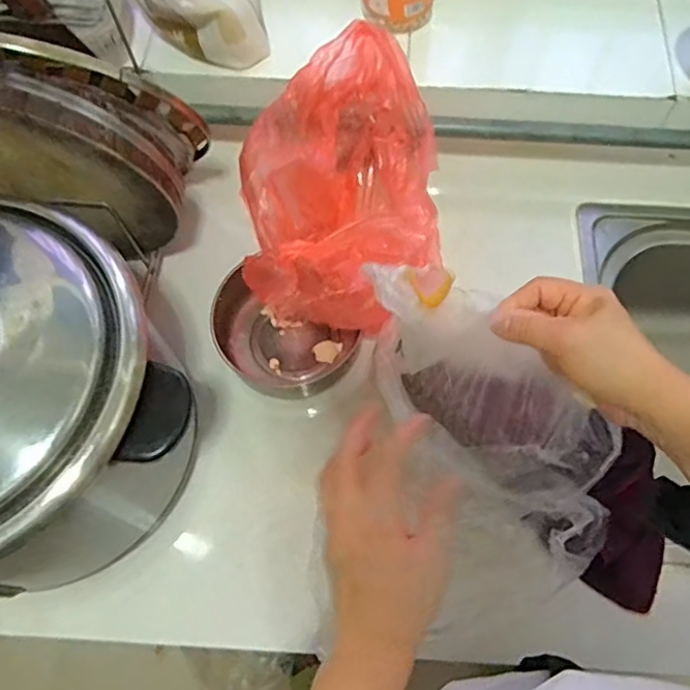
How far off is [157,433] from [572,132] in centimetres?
52.6

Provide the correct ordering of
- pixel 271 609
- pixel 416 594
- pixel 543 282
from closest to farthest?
pixel 416 594 → pixel 543 282 → pixel 271 609

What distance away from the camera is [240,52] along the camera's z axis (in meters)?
0.671

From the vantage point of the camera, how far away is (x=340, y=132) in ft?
2.193

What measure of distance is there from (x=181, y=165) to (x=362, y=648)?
483mm

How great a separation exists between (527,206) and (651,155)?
16.6 cm

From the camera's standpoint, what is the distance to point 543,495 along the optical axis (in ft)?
1.580

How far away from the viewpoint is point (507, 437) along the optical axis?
500mm

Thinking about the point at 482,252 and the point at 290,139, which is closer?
the point at 290,139

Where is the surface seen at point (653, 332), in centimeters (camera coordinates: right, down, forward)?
(45.6, -1.8, 90.1)

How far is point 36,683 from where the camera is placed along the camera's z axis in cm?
146.2

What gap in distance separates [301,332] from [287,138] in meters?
0.197

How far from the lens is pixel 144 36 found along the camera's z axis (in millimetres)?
730

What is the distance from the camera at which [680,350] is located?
89.2 cm

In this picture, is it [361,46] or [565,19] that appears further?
[565,19]

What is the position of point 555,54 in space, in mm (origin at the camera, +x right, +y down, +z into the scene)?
(307, -424, 883)

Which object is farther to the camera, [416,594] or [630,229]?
[630,229]

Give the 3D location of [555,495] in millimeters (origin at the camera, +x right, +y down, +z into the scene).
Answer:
(163, 116, 480)

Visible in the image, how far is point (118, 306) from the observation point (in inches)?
17.37

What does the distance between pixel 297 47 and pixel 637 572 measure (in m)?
0.747

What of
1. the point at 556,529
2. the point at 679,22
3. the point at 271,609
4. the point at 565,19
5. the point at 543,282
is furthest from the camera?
the point at 565,19

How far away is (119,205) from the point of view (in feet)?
1.882

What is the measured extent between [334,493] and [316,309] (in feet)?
0.654
